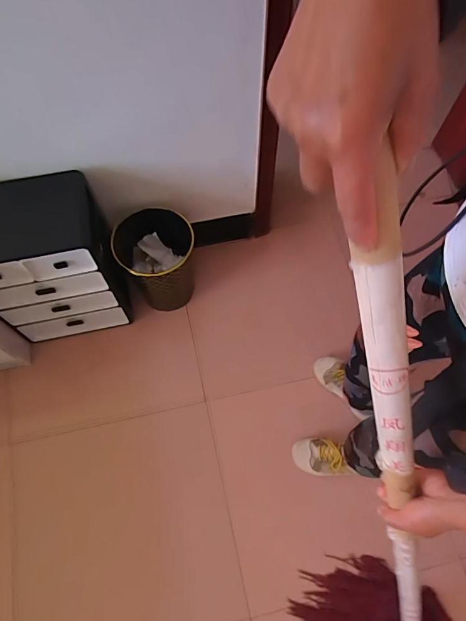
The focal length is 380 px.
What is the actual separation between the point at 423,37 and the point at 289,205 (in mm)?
1220

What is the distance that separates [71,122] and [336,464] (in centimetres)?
106.1

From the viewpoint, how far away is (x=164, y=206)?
3.975 feet

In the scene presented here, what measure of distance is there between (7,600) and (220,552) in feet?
2.298

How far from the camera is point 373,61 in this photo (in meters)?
0.184

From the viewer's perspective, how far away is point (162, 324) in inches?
52.32

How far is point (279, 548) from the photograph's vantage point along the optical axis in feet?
3.295

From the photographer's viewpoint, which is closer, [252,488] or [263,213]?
[252,488]

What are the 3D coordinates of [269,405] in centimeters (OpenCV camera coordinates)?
(11.8, 30.7, 118.9)

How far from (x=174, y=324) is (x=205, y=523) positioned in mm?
649

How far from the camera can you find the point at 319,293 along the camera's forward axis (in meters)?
1.385

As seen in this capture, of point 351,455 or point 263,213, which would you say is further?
point 263,213

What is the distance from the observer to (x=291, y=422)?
118.3 cm

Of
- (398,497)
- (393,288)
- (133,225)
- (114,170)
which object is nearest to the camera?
(393,288)

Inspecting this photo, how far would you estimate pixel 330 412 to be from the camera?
1192 millimetres

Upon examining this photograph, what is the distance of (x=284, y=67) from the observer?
0.717 ft

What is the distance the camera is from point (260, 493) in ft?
3.613

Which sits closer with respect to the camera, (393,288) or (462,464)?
(393,288)

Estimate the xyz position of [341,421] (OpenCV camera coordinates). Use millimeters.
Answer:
(350, 360, 1183)

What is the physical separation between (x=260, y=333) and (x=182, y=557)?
76.6 cm

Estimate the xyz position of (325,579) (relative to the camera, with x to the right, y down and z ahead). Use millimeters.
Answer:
(249, 730, 945)

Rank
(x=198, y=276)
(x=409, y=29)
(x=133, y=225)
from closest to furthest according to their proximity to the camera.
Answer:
(x=409, y=29) < (x=133, y=225) < (x=198, y=276)

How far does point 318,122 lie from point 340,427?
3.684 feet
